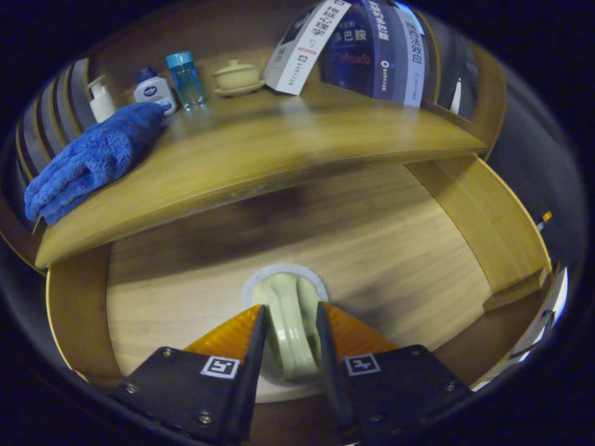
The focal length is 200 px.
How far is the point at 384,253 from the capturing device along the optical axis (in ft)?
0.626

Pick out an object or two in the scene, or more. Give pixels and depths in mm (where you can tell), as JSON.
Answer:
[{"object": "round white saucer", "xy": [257, 288]}, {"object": "countertop", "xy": [275, 149], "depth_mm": 126}]

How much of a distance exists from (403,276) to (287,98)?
27.5cm

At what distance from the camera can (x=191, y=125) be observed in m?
0.187

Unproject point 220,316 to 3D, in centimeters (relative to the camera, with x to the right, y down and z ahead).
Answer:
(-7.0, 9.7, 15.6)

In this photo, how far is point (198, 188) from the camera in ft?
0.346

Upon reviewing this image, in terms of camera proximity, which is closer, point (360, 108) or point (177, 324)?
point (177, 324)

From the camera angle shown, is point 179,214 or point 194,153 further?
point 194,153

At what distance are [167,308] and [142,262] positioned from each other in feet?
0.270

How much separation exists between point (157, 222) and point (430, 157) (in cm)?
20.0

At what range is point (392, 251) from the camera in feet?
0.626

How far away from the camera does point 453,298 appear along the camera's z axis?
148 millimetres

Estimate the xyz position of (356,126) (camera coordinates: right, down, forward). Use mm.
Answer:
(50, -94, 149)

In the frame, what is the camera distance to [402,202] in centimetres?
23.3

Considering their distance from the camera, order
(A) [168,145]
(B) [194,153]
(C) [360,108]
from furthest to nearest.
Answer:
(C) [360,108], (A) [168,145], (B) [194,153]

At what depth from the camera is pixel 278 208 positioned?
9.29 inches

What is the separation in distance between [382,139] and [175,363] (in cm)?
20.0

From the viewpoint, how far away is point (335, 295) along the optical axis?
0.549 feet
